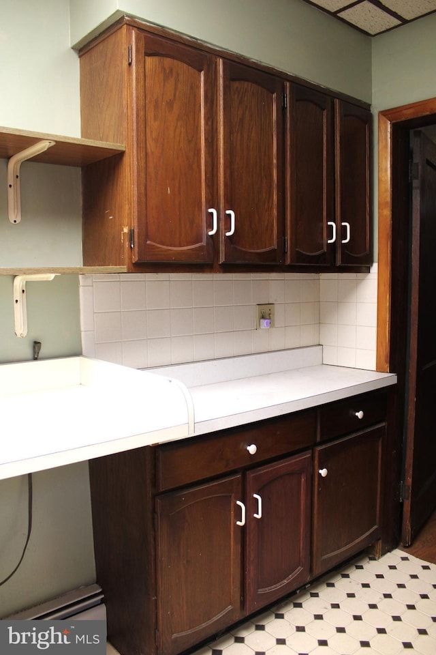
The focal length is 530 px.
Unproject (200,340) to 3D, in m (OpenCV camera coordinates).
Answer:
(-0.08, 0.06, 2.32)

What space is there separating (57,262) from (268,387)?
98 centimetres

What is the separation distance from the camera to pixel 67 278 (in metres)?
1.94

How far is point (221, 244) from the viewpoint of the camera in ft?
6.31

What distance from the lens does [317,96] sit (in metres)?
2.25

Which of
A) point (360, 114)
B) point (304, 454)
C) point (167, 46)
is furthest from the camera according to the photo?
point (360, 114)

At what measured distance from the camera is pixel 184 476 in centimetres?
168

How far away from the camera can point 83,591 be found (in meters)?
1.98

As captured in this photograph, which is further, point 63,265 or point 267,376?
point 267,376

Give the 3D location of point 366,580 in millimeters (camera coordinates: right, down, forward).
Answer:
(653, 1107, 2324)

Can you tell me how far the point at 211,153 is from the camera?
188 centimetres

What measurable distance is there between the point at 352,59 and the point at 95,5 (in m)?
1.24

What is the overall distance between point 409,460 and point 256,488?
3.56 ft

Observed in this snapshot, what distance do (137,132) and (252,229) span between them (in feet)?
1.87

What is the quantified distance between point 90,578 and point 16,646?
385 mm

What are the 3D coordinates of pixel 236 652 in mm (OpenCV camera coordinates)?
(66, 1142, 1865)

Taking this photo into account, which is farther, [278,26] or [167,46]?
[278,26]

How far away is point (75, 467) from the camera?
199 centimetres

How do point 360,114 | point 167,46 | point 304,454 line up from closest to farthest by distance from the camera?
point 167,46 → point 304,454 → point 360,114

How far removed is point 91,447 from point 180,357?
3.29 feet

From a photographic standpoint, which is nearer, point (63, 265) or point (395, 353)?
point (63, 265)

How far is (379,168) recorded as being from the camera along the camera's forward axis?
247 cm

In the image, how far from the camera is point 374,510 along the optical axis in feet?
8.04
